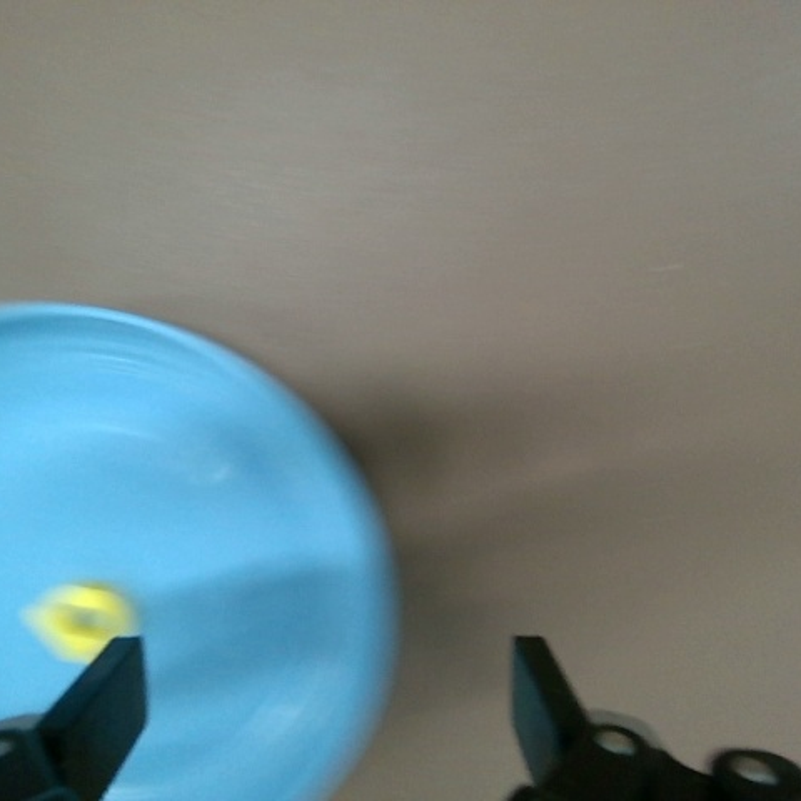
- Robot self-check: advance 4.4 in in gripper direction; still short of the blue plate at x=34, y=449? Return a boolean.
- False
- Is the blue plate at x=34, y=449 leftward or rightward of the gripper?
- From what I can see, left.
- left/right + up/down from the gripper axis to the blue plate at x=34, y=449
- The gripper should go 4.0 in to the left and 1.7 in up.
